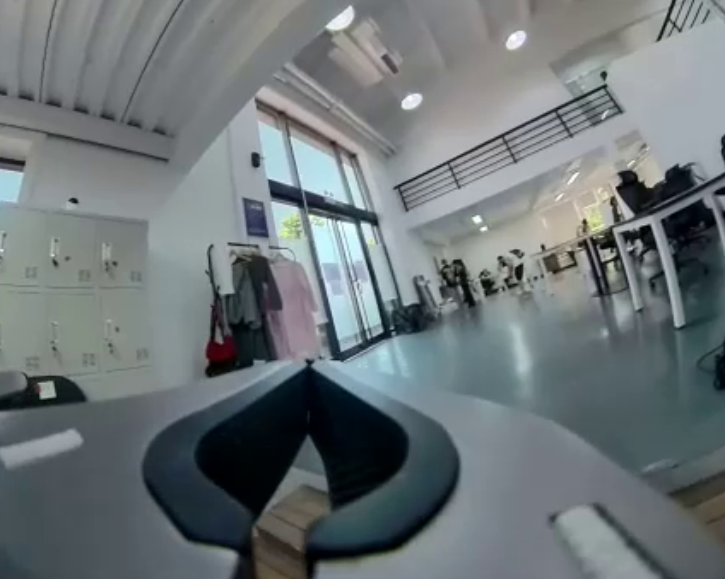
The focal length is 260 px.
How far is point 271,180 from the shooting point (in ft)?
10.478

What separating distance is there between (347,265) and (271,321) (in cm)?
255.7

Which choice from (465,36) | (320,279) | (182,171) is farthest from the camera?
(465,36)

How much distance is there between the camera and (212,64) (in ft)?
3.805

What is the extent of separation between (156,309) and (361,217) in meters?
4.274

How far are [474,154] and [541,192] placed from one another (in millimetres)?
1861

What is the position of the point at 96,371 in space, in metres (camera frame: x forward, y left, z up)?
(0.882, 1.268, -0.487)

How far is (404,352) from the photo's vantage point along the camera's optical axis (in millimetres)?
3620

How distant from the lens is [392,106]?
5.421 metres

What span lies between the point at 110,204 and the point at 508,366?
3417mm

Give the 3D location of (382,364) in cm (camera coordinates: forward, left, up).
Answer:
(325.4, -25.1, -92.9)

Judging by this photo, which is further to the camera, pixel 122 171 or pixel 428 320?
pixel 428 320

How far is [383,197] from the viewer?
592.0 centimetres

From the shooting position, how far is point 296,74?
327.8 cm

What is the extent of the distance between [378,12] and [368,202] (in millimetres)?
4025

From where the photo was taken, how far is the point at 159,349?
1.520 m

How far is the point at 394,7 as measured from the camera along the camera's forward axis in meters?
3.146

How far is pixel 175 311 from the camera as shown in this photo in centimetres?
166.3

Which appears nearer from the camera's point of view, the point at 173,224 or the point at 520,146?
the point at 173,224

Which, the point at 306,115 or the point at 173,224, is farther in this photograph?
the point at 306,115

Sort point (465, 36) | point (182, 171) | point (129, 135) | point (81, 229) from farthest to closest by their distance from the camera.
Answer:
point (465, 36)
point (182, 171)
point (129, 135)
point (81, 229)

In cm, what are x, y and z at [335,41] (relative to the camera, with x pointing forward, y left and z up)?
(316.3, 27.6, 417.8)

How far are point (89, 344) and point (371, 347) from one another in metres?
3.771
